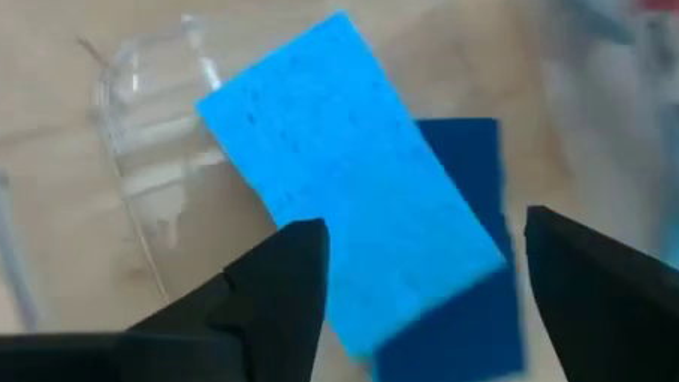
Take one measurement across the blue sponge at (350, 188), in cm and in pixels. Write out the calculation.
True size: about 9.9 cm
Opposite edges: (266, 58), (428, 309)
Size in the image = sqrt((428 - 266)^2 + (309 - 58)^2) = 299 px
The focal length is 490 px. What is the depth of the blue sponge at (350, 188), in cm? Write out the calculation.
Distance = focal length * true size / size in the image = 490 * 9.9 / 299 = 16.2 cm
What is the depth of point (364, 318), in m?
0.155
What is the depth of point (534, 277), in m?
0.098
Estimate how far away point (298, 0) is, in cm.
19.7
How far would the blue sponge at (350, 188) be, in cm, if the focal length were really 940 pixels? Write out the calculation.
Distance = focal length * true size / size in the image = 940 * 9.9 / 299 = 31.1 cm
